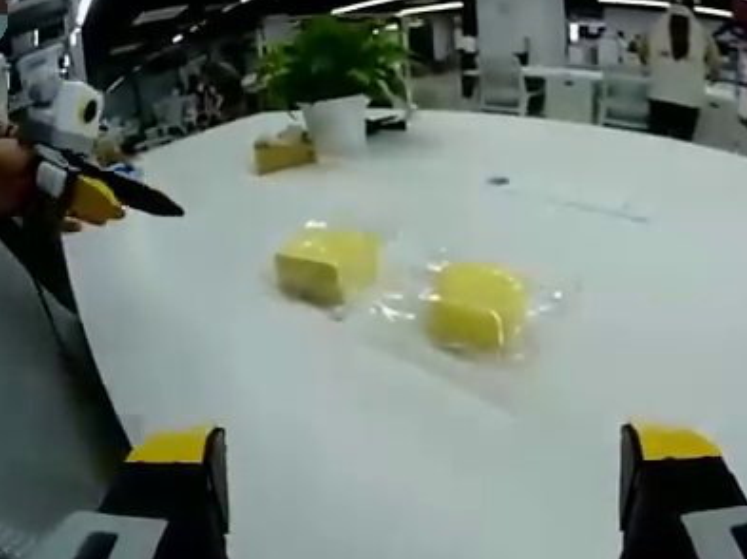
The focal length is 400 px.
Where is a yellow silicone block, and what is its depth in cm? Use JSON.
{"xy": [324, 267], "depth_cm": 36.0}
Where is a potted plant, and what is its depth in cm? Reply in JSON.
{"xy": [339, 63], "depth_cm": 77.1}
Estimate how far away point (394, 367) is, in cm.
29.3
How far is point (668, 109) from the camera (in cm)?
225.2
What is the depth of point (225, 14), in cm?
455.6
